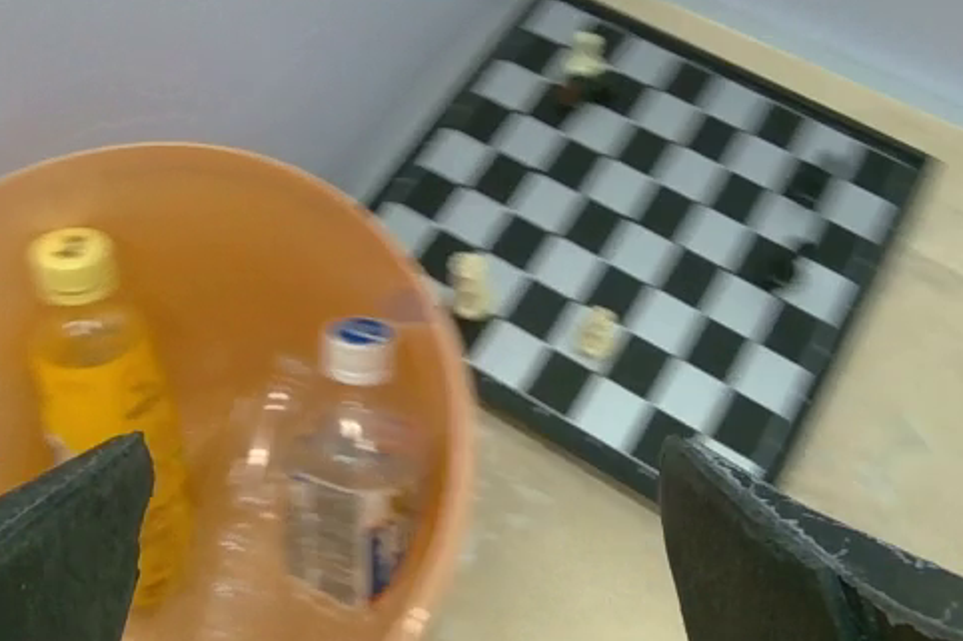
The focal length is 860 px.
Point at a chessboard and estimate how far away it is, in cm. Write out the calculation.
Position in the image: (688, 204)
Edge pixels: (408, 149), (839, 351)
Span in pixels = sqrt((839 - 408)^2 + (351 - 149)^2) = 476 px
Actual span ≈ 30.9 cm
Depth = focal length * actual span / span in pixels = 860 * 30.9 / 476 = 55.8 cm
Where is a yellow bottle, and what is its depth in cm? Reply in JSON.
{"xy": [104, 396], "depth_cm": 37.3}
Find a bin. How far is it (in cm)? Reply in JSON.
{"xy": [258, 256], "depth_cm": 36.7}
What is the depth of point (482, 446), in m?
0.529
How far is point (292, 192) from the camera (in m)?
0.333
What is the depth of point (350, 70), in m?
0.560
